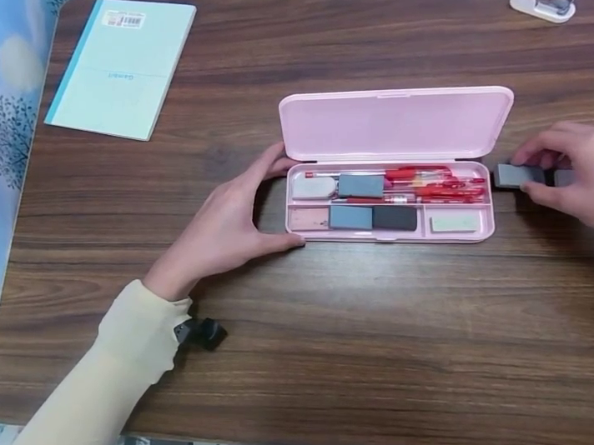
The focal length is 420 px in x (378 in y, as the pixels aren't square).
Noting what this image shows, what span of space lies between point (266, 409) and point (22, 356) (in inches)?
10.57

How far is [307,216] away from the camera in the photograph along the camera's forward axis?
0.44m

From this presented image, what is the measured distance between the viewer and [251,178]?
1.266ft

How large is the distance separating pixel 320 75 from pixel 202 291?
1.004ft

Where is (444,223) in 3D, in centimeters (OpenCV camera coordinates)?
(14.7, 0.0, 43.1)

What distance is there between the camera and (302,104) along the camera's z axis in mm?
379

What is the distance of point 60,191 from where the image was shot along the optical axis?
477mm

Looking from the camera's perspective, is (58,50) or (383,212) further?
(58,50)

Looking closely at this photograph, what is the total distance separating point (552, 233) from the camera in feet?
1.42

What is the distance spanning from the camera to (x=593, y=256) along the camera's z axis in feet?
1.39

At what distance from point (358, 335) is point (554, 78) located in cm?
36.9

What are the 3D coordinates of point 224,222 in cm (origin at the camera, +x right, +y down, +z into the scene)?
(-6.4, 0.0, 36.4)

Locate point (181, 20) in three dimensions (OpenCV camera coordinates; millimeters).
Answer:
(-148, -288, 512)

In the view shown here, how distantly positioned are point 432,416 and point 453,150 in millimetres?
280

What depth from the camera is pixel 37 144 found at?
0.49m

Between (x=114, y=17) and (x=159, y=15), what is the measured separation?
61mm

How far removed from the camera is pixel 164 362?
367 mm

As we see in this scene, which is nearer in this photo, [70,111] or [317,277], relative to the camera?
[317,277]

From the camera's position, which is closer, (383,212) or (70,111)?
(383,212)

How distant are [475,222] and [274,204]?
0.20 m

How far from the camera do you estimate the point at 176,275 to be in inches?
13.91
